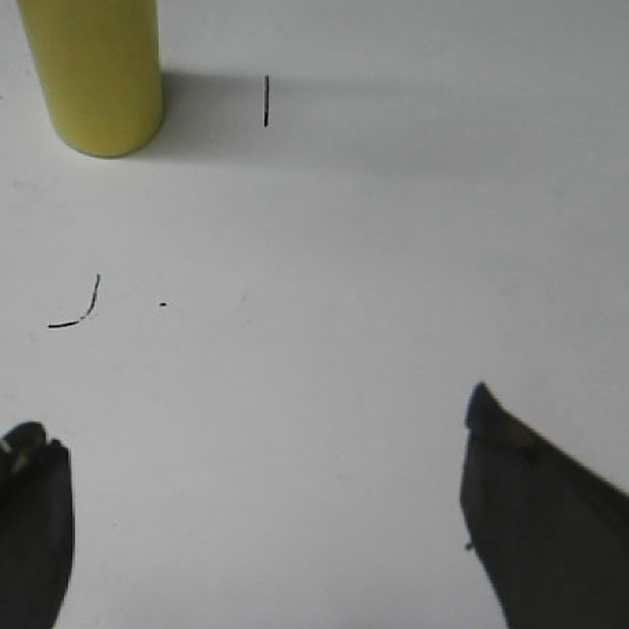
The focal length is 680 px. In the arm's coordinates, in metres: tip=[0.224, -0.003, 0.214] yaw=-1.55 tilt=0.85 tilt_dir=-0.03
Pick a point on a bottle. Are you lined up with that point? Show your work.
Bottle: at (88, 10)
Where the gripper would land if it went straight down: (241, 576)
Gap right in the picture ≈ -0.065 m
Gap up in the picture ≈ 0.209 m
Picture right, in the arm's axes = (cos(yaw), sin(yaw)) = (cos(-1.55), sin(-1.55)) = (0.021, -1.000)
Picture up, in the arm's axes = (-sin(yaw), cos(yaw)) = (1.000, 0.021)
Move = gap right × picture right + gap up × picture up = -0.065 × (0.021, -1.000) + 0.209 × (1.000, 0.021) = (0.208, 0.069) m
New position = tip + move = (0.224, -0.003) + (0.208, 0.069) = (0.432, 0.066) m
Distance to move = √(0.208² + 0.069²) = 0.219 m
Lined up (within 0.02 m)? 0.219 ≥ 0.02, so no
